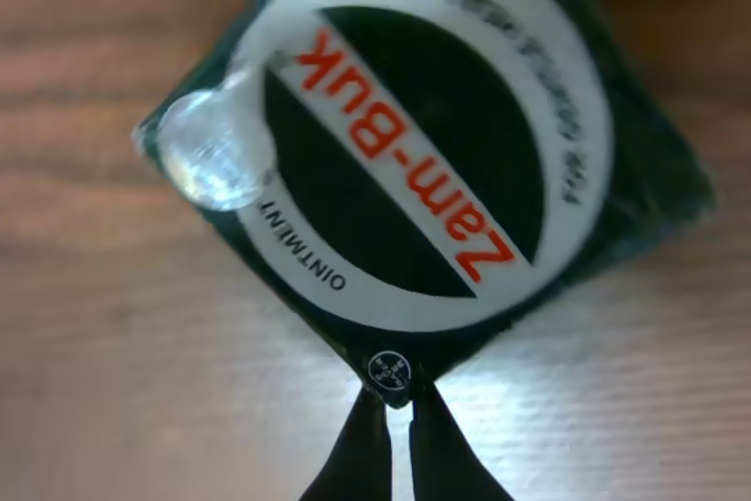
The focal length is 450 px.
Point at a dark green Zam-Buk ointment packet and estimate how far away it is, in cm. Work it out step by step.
Pixel: (423, 151)
Endpoints: (282, 298), (666, 121)
Span in the image = √((666 − 282)² + (298 − 121)²) = 423 px
Real span ≈ 7.0 cm
Depth = focal length × real span / span in the image = 450 × 7.0 / 423 = 7.4 cm
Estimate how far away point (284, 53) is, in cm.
6.8
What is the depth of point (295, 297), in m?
0.079
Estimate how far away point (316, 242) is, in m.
0.076
